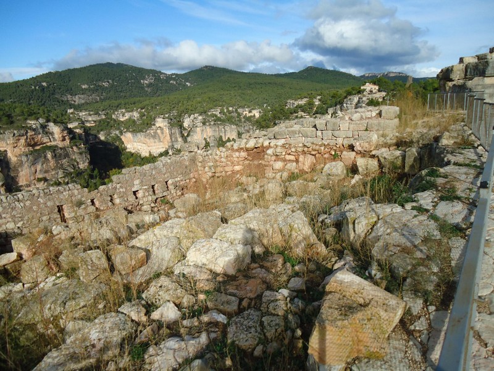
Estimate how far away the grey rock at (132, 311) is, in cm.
280.7
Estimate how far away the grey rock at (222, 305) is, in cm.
280.7
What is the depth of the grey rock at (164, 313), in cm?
275.4
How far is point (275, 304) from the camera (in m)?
2.711
